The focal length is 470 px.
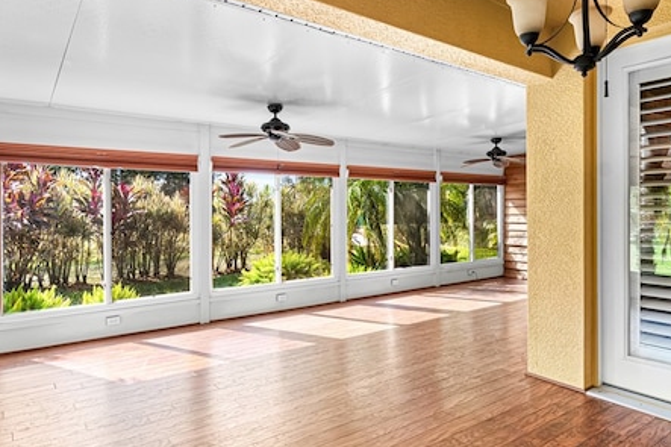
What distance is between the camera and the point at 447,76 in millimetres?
3943

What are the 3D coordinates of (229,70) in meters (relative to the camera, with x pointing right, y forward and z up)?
(-0.84, 3.77, 1.22)

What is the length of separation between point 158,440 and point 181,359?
1619 millimetres

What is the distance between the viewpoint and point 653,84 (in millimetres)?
2953

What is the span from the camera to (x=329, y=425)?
2889mm

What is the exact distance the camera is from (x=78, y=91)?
4.36 metres

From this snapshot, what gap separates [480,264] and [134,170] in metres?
6.46

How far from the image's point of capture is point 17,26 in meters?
2.90

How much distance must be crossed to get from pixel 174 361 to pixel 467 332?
3030 mm

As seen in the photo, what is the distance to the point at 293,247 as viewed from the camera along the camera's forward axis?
6.80 metres

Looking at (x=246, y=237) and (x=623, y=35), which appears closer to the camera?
(x=623, y=35)

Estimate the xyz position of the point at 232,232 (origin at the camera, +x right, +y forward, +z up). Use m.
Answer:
(-1.35, 6.22, -0.12)

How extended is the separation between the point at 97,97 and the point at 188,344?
2590 mm

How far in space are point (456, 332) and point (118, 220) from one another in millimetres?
4030

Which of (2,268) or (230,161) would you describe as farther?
(230,161)

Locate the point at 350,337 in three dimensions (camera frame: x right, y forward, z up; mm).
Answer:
(168, 5030, -1229)

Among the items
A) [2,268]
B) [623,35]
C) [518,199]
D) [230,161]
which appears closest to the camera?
[623,35]

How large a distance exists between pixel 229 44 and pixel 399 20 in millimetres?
1362

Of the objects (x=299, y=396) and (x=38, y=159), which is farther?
(x=38, y=159)

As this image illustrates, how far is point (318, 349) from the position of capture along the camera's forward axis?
458cm

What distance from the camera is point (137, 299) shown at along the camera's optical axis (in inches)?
215

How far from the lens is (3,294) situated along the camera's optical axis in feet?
15.8

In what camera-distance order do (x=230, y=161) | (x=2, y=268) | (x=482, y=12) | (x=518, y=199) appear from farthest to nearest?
(x=518, y=199) → (x=230, y=161) → (x=2, y=268) → (x=482, y=12)
